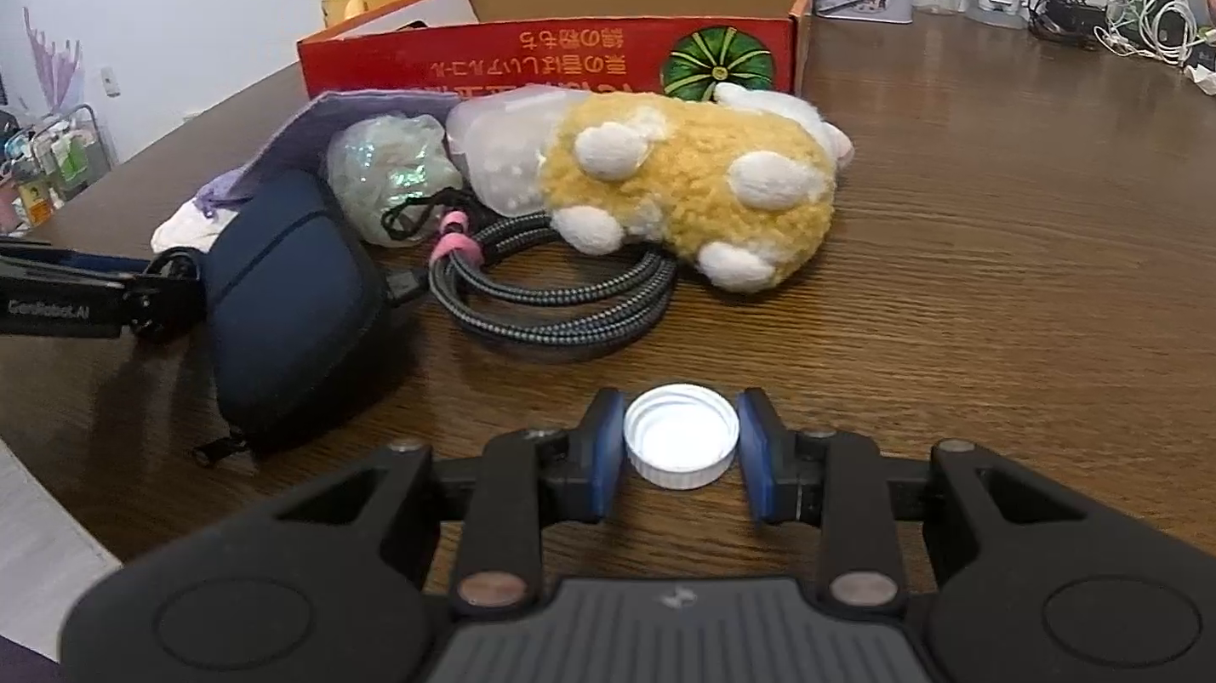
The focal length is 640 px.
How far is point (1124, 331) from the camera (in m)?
0.194
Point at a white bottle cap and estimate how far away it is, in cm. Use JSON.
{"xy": [681, 433], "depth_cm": 14.3}
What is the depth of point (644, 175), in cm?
20.3
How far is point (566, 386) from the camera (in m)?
0.191
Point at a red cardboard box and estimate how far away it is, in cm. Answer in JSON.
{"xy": [643, 30], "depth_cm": 30.9}
